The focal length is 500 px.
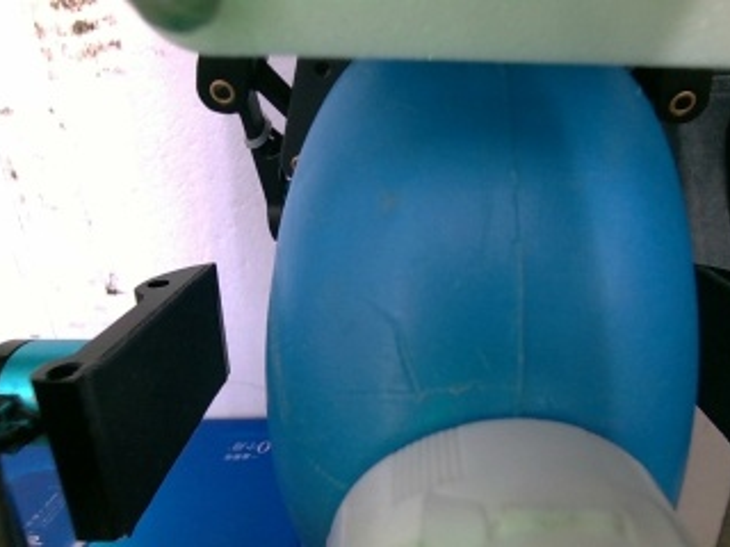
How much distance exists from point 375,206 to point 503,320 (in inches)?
0.87

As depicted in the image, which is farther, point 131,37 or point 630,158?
point 131,37

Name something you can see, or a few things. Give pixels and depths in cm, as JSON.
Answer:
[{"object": "bottle", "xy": [480, 283], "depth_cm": 6.2}, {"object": "carton", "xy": [224, 488], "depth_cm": 25.5}]

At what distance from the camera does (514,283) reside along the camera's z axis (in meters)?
0.06

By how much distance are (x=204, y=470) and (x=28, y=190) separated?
175mm

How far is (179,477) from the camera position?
26.6cm

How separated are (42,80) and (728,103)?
1.333 ft

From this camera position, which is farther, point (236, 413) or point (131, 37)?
point (236, 413)

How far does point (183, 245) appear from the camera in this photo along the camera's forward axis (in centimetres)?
28.0

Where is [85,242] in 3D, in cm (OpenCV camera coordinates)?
(-15.2, -1.7, 28.3)

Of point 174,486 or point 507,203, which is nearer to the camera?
point 507,203

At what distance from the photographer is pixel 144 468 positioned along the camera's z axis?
0.08 metres

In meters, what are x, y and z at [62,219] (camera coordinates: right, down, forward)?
(-0.162, -0.029, 0.279)

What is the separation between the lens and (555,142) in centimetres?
6.2

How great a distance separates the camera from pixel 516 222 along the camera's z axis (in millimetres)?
61

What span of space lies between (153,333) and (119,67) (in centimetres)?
22.3

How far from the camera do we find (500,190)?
2.43 inches

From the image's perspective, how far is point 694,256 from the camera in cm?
33.0
